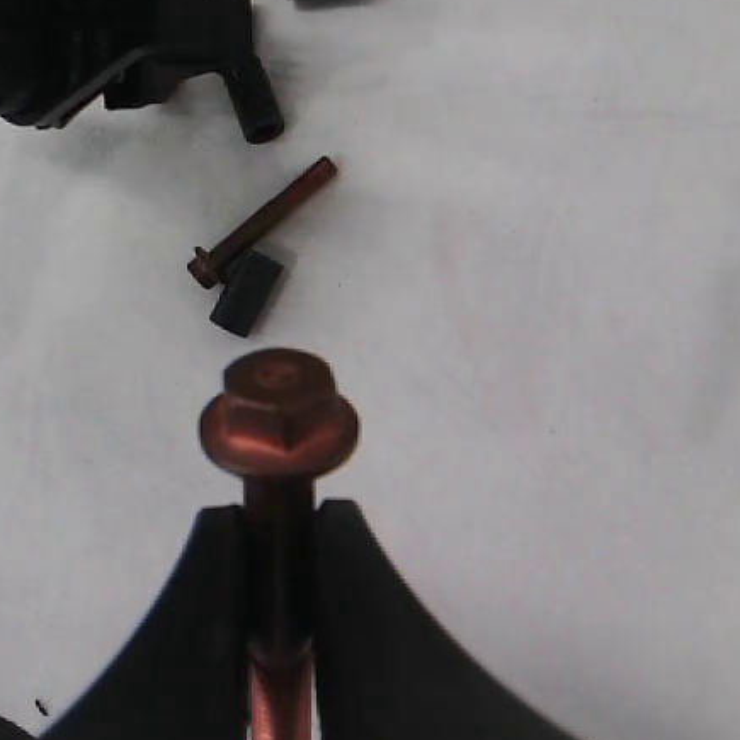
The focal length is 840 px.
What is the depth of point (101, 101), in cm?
37.2
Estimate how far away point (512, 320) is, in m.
0.30
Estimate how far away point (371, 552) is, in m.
0.10
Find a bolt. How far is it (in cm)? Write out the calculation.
Position in the image: (210, 266)
Opposite edges: (196, 277), (325, 156)
Apparent span = sqrt((325 - 196)**2 + (277 - 156)**2) = 177 px
Actual span ~ 6.9 cm
Depth = focal length * actual span / apparent span = 840 * 6.9 / 177 = 32.7 cm
